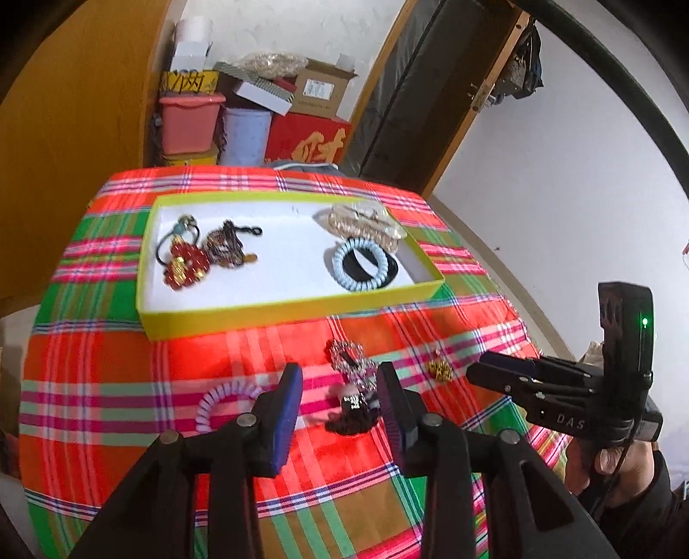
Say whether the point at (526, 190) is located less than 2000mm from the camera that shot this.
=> Yep.
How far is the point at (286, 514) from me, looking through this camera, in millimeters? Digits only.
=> 115
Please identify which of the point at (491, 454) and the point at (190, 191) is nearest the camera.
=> point at (491, 454)
